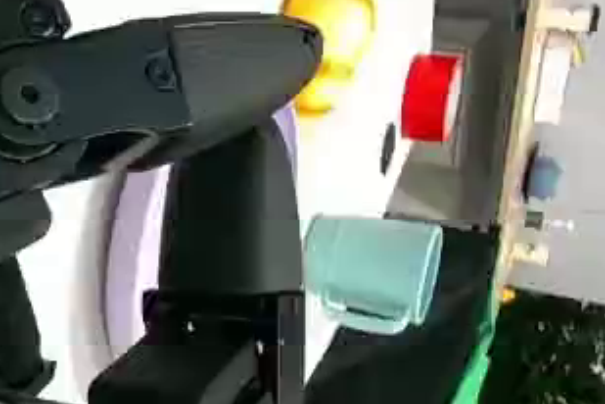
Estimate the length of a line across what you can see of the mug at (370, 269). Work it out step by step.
Real size: about 8.9 cm
Edge pixels: (366, 331), (375, 218)
Size in pixels = sqrt((375 - 366)^2 + (331 - 218)^2) = 113 px
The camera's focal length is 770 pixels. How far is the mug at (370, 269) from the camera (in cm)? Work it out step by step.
Distance = focal length * real size / size in pixels = 770 * 8.9 / 113 = 60.6 cm
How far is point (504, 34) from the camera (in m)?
2.04
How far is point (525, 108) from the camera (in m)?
1.97
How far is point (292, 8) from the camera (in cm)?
45.7
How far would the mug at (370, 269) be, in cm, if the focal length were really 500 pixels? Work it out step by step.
Distance = focal length * real size / size in pixels = 500 * 8.9 / 113 = 39.4 cm
